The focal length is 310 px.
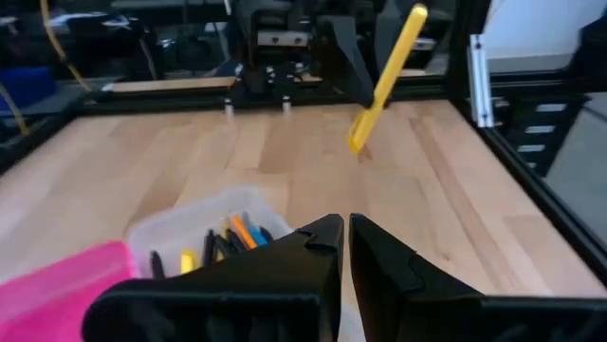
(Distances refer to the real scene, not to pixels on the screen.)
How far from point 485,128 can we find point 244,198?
389 mm

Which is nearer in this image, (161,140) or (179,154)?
(179,154)

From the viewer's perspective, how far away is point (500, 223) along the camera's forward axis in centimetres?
32.4

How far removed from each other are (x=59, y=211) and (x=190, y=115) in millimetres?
271

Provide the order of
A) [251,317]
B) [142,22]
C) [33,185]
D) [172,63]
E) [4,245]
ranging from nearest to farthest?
[251,317] → [4,245] → [33,185] → [142,22] → [172,63]

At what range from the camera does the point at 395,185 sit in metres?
0.384

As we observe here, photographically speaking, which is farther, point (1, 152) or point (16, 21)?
point (16, 21)

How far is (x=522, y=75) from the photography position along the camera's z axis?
1.928 ft

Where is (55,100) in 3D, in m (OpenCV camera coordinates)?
(-2.570, -0.758, 3.113)

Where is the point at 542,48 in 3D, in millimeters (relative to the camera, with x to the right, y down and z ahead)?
(468, -248, 602)

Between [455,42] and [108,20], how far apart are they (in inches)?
74.09

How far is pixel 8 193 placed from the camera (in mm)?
417

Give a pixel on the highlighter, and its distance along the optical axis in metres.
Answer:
(386, 80), 0.221 metres

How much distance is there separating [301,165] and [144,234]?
0.212m

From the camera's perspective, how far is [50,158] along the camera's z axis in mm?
485

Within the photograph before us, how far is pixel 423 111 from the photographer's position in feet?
1.771

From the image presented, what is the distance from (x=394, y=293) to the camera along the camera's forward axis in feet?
0.198

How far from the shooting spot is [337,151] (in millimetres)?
454
